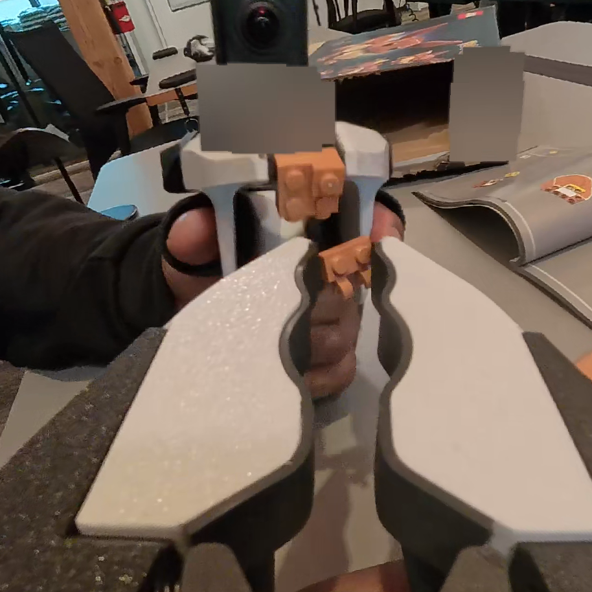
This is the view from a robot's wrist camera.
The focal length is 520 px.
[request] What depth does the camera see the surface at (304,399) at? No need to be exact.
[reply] Its depth is about 0.08m.
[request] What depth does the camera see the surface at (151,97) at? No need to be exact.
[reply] Its depth is about 1.79m.
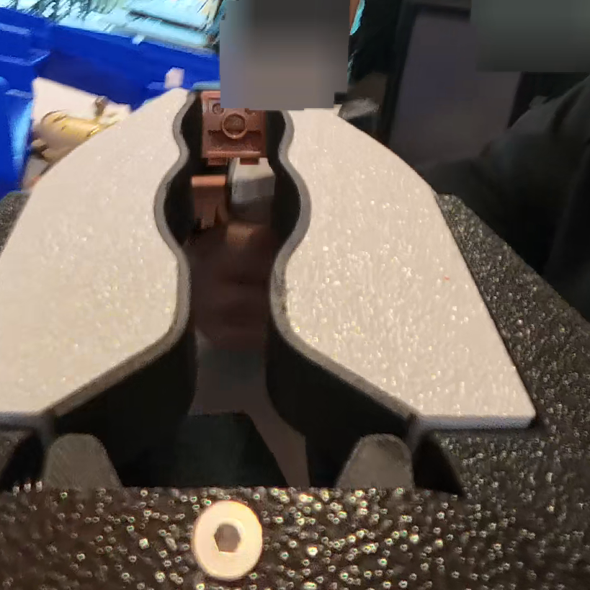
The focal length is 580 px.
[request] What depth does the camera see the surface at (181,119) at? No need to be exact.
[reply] Its depth is about 0.11m.
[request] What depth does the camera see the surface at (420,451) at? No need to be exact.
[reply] Its depth is about 0.07m.
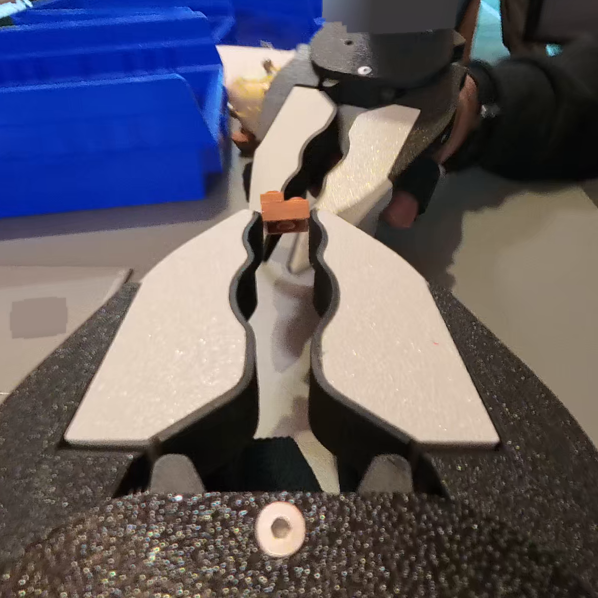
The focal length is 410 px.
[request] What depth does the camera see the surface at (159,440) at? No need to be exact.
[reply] Its depth is about 0.06m.
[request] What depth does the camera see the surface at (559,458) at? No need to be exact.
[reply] Its depth is about 0.07m.
